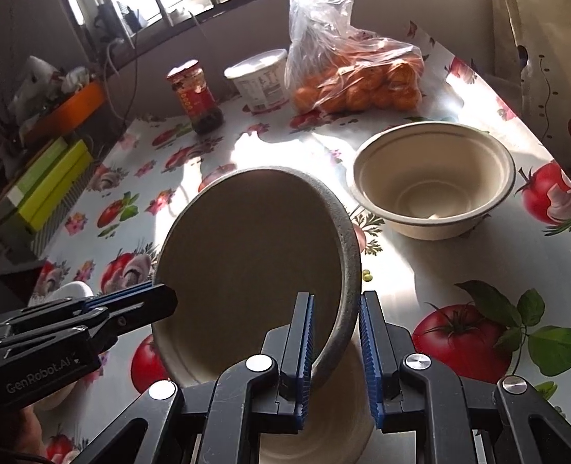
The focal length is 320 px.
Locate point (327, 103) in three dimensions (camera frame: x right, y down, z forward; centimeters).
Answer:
(5.7, -18.7, 42.9)

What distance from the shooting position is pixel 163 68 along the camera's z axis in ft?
2.337

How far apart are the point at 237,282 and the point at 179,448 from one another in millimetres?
137

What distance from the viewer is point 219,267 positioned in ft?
0.650

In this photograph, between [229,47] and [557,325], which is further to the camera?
[229,47]

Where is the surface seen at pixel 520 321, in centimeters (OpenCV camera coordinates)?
(15.0, 6.2, 15.9)

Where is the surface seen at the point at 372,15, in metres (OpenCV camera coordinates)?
(0.172, -0.466, 0.546)

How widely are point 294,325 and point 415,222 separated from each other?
120 mm

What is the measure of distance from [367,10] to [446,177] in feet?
1.679

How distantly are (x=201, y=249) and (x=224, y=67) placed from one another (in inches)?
25.92

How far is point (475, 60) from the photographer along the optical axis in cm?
55.4

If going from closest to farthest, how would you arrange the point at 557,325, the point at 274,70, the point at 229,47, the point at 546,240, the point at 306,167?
1. the point at 557,325
2. the point at 546,240
3. the point at 306,167
4. the point at 274,70
5. the point at 229,47

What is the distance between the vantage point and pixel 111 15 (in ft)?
2.067

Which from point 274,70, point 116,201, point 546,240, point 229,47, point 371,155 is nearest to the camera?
point 546,240

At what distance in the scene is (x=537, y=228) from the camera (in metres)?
0.195

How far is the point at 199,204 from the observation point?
0.190 m

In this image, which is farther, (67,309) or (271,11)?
(271,11)

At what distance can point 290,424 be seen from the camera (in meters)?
0.067

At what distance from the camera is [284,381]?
3.05 inches

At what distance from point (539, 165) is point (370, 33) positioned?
365mm

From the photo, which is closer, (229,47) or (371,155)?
(371,155)

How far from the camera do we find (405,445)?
0.143 meters

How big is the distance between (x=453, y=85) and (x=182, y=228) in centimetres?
40.2
